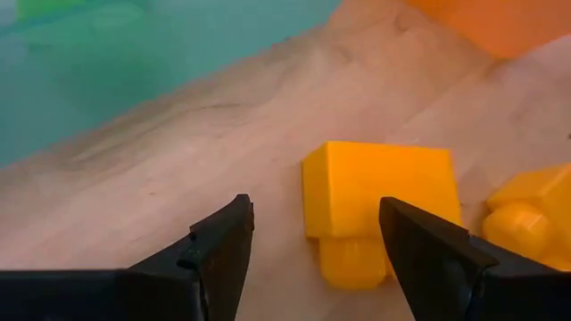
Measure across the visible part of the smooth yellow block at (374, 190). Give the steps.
Real span ≈ 6.5 cm
Edges: (303, 190), (455, 190)
Span in pixels = 455 − 303 = 152 px
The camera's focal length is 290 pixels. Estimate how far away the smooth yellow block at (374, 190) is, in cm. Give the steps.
Depth = focal length × real span ÷ span in pixels = 290 × 6.5 ÷ 152 = 12.4 cm
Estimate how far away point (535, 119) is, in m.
0.210
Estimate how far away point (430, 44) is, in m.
0.196
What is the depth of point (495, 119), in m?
0.197
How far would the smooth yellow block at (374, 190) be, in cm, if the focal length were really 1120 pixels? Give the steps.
Depth = focal length × real span ÷ span in pixels = 1120 × 6.5 ÷ 152 = 47.9 cm
